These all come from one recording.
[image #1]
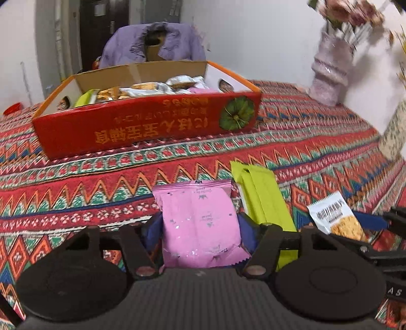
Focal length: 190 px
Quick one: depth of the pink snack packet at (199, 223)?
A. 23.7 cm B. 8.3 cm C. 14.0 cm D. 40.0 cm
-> C
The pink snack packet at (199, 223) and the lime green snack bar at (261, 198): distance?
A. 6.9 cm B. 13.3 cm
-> A
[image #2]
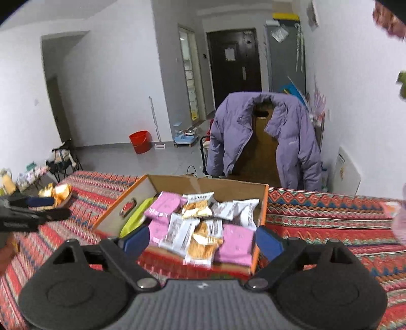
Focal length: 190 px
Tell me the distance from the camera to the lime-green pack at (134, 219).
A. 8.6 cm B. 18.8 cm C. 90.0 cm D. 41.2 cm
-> D
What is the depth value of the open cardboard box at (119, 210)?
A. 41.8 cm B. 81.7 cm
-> A
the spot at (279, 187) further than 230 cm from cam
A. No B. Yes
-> A
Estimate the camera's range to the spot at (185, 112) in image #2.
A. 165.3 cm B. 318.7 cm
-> B
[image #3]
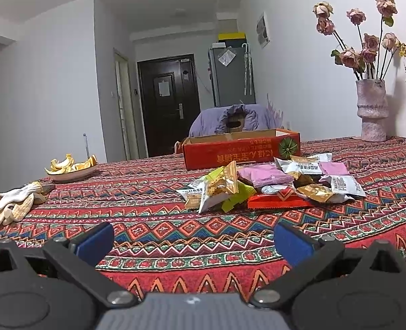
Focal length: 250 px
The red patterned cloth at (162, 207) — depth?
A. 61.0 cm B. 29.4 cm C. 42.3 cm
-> C
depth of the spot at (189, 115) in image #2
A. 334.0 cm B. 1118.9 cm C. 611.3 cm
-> A
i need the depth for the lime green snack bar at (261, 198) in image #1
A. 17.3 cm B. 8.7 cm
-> A
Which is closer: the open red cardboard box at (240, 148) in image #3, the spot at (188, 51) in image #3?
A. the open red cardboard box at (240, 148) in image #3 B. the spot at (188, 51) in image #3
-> A
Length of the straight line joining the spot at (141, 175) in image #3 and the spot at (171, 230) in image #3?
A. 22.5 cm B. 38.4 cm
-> B
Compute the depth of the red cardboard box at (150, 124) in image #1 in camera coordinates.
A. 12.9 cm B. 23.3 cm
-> B
